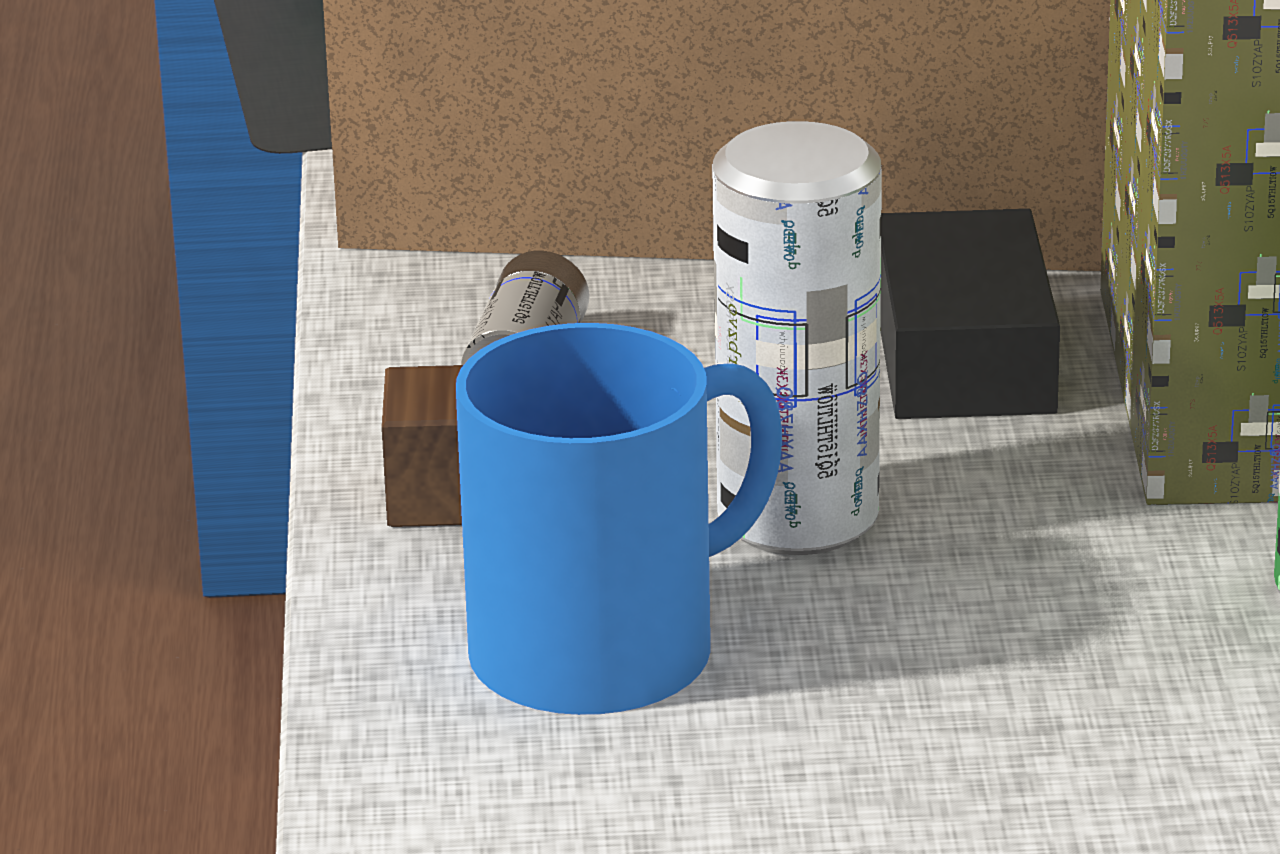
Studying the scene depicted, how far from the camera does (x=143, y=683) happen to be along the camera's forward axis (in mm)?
3117

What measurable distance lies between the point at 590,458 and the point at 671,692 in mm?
92

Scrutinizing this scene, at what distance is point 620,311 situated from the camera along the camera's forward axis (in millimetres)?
1562

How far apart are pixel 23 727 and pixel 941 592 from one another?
5.806 ft

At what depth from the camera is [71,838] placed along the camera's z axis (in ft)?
9.672

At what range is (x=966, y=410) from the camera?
4.879 ft

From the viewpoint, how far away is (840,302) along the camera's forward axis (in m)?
1.365

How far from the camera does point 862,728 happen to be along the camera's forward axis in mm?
1321

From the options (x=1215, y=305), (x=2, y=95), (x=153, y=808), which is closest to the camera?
(x=1215, y=305)

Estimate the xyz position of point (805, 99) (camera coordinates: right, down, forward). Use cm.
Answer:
(5.9, -11.7, 156.0)

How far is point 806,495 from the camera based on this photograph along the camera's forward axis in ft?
4.579

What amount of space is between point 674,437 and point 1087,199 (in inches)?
12.60

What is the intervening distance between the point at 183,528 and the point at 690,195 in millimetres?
1770

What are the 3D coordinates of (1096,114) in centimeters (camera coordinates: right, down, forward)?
(16.3, -11.1, 155.0)

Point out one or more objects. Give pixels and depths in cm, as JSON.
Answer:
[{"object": "box", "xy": [967, 315], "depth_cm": 147.9}]

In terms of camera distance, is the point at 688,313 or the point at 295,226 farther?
the point at 295,226

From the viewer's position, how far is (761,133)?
4.520 feet

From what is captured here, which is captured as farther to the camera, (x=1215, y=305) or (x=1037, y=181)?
(x=1037, y=181)
